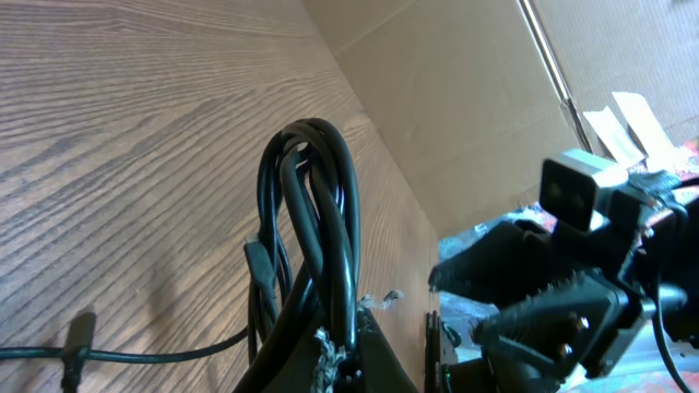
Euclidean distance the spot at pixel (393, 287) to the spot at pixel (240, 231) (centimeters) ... 33
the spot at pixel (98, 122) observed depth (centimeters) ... 25
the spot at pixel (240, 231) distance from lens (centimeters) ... 33
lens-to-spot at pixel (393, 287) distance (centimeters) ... 58
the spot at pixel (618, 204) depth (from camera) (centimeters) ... 21
